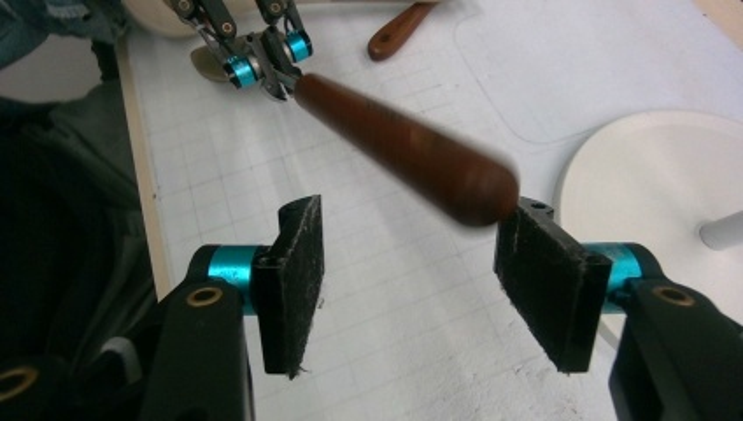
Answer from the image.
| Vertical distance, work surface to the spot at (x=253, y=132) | 0 inches |
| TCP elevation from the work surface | 6 inches |
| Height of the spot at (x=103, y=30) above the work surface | 1 inch |
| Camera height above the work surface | 10 inches |
